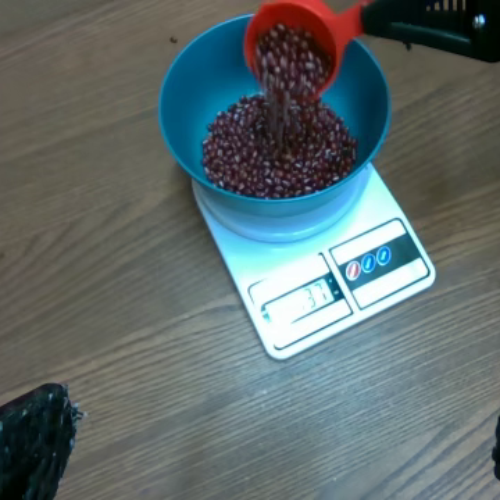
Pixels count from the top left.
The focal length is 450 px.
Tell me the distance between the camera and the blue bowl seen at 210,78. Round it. It's about 37 cm away.
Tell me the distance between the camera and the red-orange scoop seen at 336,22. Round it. It's about 27 cm away.
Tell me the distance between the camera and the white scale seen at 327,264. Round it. It's about 37 cm away.
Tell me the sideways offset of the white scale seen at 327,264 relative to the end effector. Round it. About 3 cm to the right.
